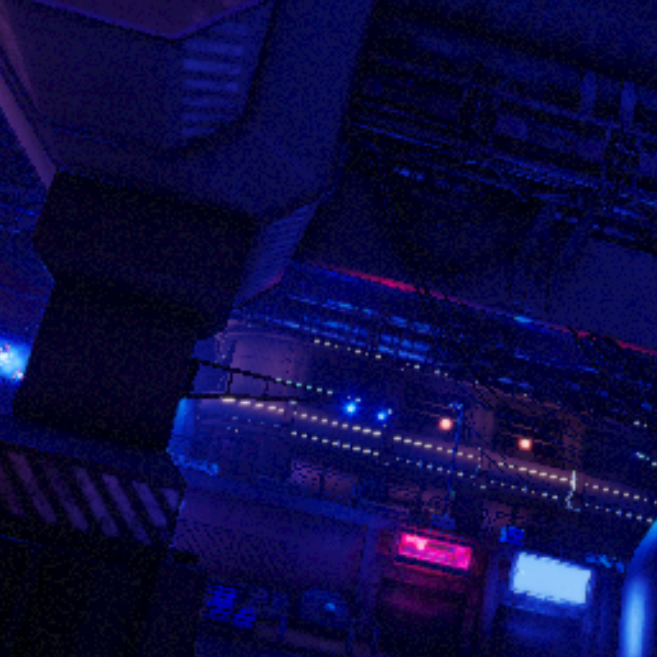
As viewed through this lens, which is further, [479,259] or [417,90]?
[479,259]

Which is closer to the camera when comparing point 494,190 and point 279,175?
point 279,175

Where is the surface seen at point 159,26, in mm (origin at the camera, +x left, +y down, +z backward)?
(1592, -2862, -7396)

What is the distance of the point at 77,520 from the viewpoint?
35.3 feet

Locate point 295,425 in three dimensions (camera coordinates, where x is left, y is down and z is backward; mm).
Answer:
(1623, 4451, -40718)

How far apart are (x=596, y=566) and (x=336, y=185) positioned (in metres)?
27.2

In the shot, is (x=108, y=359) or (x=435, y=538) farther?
(x=435, y=538)

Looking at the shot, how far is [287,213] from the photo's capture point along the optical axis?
38.7 feet

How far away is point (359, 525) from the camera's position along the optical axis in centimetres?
3535

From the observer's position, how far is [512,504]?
4300cm

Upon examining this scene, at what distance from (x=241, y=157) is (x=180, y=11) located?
344cm

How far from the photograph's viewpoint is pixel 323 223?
16045 mm

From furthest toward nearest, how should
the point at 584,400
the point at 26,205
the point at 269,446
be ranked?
the point at 269,446 → the point at 584,400 → the point at 26,205

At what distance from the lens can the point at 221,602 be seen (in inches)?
1124

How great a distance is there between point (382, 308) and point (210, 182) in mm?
20572

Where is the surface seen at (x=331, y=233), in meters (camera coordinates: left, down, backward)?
(-0.05, -1.95, -16.10)

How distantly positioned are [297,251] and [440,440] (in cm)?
2765

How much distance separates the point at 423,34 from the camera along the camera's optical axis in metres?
14.7

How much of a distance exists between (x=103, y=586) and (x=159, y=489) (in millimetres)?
1340

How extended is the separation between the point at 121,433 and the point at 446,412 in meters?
33.2

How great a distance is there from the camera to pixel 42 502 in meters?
10.7

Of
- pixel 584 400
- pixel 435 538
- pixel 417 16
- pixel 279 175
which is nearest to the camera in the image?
pixel 279 175

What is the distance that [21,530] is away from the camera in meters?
10.5
